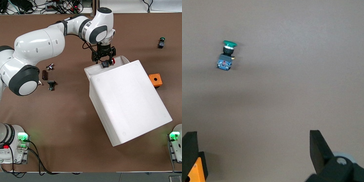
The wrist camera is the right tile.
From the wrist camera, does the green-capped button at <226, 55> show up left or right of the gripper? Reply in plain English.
That's left.
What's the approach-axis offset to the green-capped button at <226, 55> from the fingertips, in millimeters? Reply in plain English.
Around 359 mm forward.
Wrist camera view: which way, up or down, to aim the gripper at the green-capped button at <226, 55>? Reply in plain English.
Camera frame says up.
